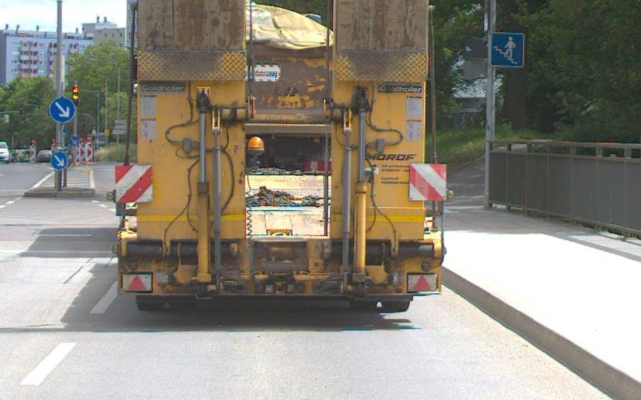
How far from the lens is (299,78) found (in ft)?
97.9

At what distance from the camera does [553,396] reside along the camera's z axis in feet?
48.3

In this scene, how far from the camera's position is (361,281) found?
18873 mm

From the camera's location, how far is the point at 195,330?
19.2 m

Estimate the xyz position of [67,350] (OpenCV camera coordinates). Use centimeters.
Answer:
(-180, 106, 1766)

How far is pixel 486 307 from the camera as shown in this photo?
2184 centimetres

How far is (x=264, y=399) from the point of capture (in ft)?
47.2

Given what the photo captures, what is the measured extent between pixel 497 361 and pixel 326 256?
92.5 inches

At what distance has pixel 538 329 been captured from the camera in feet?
63.4

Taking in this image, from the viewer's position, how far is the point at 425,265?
18.9 metres

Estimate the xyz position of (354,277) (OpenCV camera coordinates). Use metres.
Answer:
(0.26, 0.59, 18.98)

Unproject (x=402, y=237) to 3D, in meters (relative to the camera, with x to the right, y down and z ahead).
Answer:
(0.62, 0.28, 18.85)

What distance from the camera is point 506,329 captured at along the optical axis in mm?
19696
